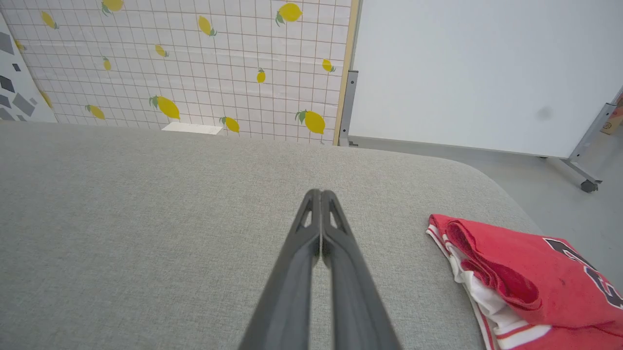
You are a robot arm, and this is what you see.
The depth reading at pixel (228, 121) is 972mm.
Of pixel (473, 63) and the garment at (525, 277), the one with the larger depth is pixel (473, 63).
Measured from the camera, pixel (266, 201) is 309mm away.
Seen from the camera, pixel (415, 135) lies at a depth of 1129mm.
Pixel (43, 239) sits 236mm from the camera.
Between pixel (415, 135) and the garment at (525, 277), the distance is 1020mm.
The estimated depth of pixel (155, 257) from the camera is 234mm.
